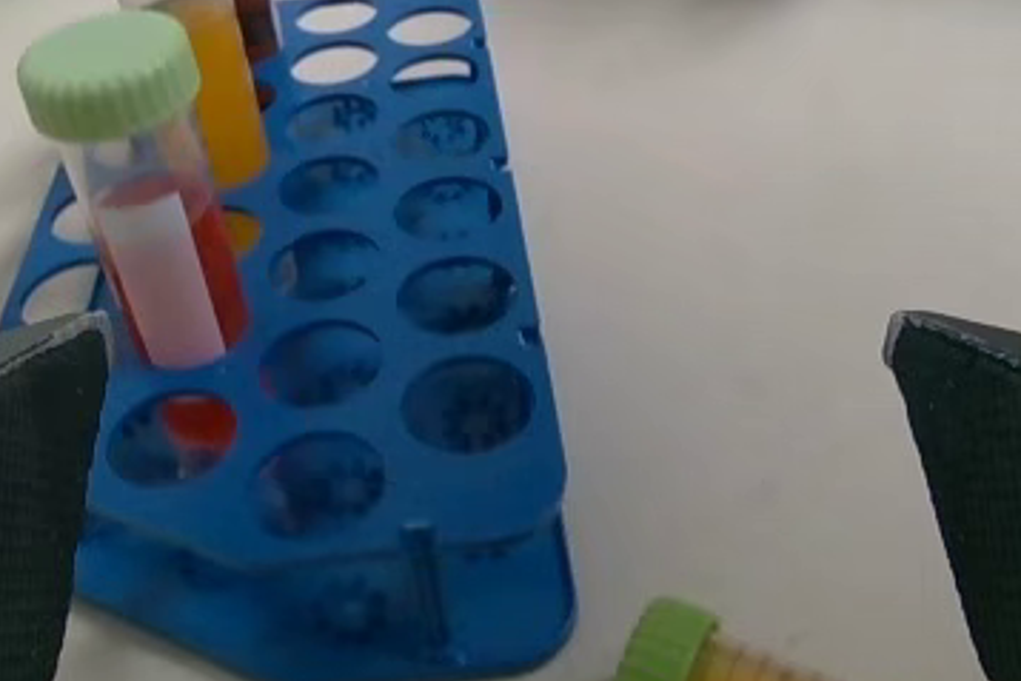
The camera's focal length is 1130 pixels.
To land on the pale green cap near <106, 78>, should the blue rack near <349, 534> move up or down on screen?
=> Up
At a 2.8 in opening, is the pale green cap near <106, 78> too wide for the gripper fingers?
=> Nope
right or left: where does the blue rack near <349, 534> have to go to get to the pale green cap near <106, 78>?
=> Left
